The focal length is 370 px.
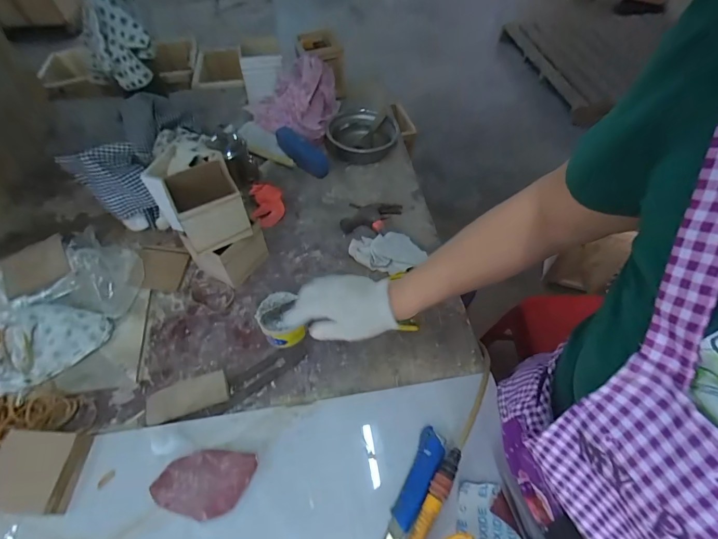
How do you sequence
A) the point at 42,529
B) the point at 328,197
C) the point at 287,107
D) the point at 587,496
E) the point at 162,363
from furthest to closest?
the point at 287,107 → the point at 328,197 → the point at 162,363 → the point at 42,529 → the point at 587,496

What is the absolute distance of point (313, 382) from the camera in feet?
1.98

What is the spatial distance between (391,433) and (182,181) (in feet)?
1.69

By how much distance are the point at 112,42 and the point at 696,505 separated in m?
1.16

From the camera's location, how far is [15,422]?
554mm

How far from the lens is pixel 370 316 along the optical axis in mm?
492

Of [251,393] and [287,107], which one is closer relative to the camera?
[251,393]

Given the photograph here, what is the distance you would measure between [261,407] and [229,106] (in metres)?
0.83

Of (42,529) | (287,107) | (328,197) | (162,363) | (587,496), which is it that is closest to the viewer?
(587,496)

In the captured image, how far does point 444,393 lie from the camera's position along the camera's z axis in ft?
1.88

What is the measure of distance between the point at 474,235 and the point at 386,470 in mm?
342

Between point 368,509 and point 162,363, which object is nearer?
point 368,509

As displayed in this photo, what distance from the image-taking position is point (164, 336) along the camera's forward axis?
65.2cm

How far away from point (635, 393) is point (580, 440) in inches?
2.20

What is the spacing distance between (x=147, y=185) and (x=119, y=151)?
7.4cm

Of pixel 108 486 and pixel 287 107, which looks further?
pixel 287 107

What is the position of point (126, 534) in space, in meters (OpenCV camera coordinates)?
(-0.301, 0.342, 0.481)

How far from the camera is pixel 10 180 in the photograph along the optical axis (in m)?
0.81

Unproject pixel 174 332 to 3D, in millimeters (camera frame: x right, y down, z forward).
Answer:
(-325, 111, 658)

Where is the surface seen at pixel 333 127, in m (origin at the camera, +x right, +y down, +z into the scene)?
(-0.062, -0.348, 0.916)

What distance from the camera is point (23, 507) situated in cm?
46.9

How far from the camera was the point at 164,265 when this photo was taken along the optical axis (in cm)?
75.0

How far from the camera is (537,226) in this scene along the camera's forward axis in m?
0.41
